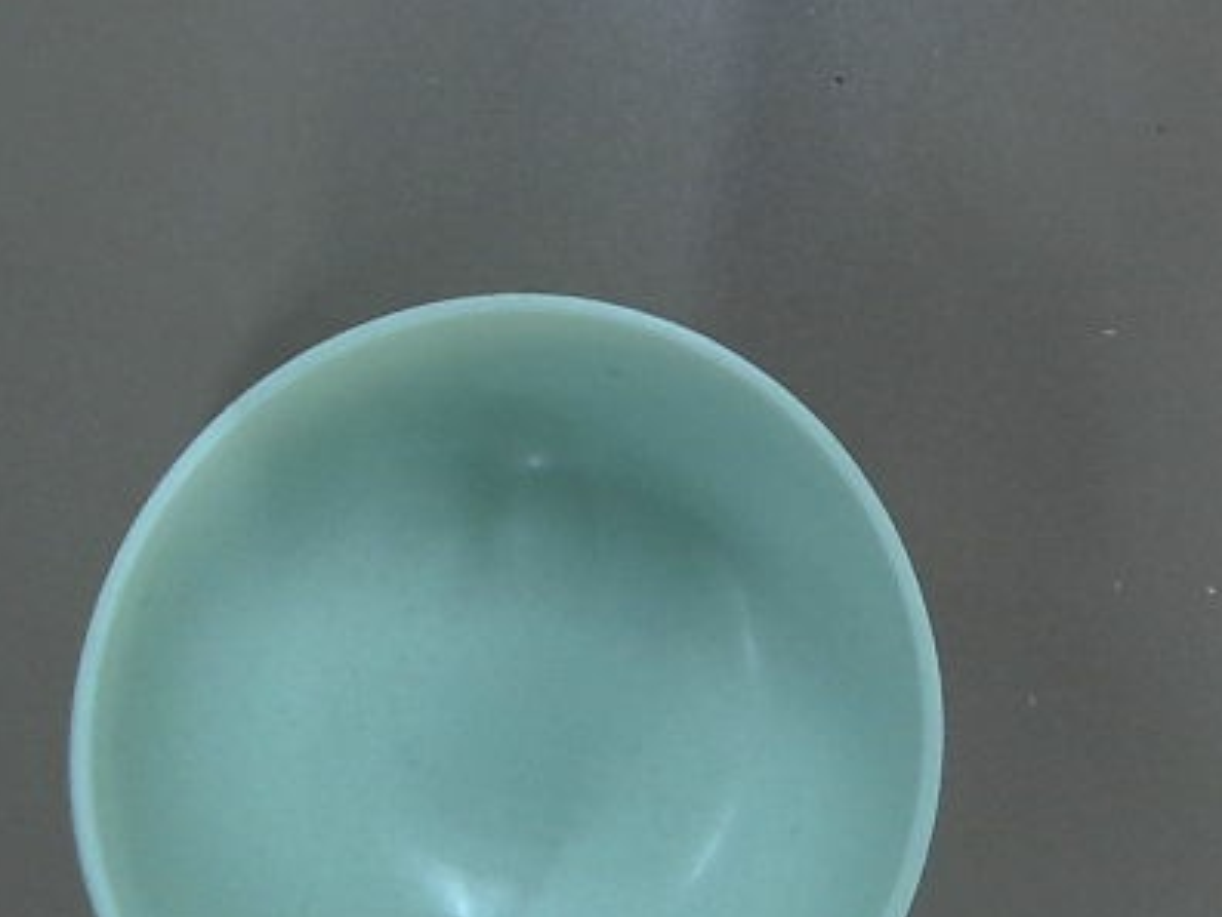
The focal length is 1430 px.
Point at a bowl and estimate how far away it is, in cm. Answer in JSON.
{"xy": [507, 705], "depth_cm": 27.3}
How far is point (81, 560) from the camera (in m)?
0.28
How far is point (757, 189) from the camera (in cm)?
29.9
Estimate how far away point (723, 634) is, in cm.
27.4
